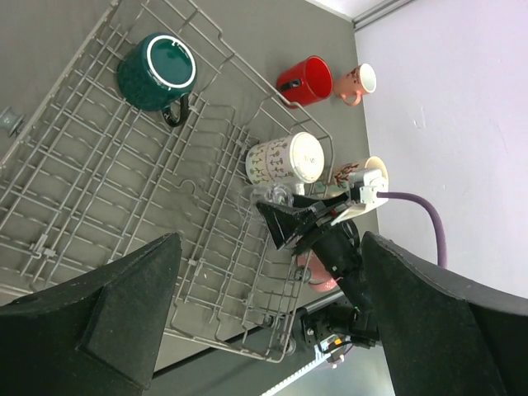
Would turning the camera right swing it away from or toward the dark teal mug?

Away from.

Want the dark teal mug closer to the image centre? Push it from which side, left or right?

Left.

